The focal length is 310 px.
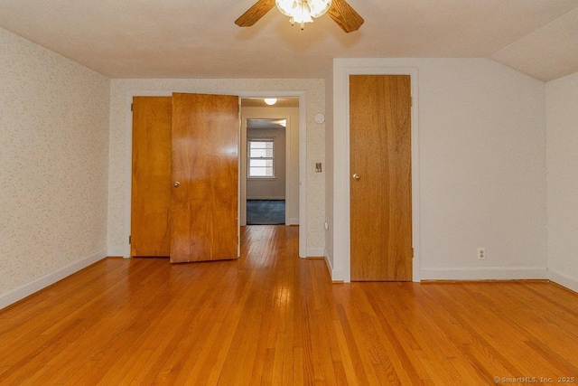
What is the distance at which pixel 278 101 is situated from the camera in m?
5.49

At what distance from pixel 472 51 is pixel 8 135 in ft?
13.1

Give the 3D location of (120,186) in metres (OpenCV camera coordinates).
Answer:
(-2.06, -0.08, 3.72)

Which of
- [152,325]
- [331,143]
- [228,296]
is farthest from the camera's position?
[331,143]

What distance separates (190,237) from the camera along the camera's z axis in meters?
3.55

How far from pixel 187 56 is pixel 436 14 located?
85.7 inches

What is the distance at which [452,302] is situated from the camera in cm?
245

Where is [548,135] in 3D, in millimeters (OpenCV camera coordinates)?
(2460, -548, 2891)

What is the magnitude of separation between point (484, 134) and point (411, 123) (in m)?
0.70

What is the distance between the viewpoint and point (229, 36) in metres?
2.51

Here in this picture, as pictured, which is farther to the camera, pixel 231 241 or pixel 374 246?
pixel 231 241

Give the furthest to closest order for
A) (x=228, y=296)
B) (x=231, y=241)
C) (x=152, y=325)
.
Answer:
(x=231, y=241)
(x=228, y=296)
(x=152, y=325)

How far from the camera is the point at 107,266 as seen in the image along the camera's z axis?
3.40 meters

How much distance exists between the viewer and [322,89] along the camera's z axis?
3.70m

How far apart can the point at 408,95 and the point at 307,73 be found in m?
1.17

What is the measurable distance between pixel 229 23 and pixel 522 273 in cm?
344

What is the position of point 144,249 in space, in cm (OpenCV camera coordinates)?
(-177, 70, 374)

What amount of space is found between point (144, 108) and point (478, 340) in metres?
3.94

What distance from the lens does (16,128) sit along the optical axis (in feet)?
8.09

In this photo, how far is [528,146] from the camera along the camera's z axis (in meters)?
2.92

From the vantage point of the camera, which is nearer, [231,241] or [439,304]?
[439,304]

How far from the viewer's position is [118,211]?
3.74 m

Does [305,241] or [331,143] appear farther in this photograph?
[305,241]
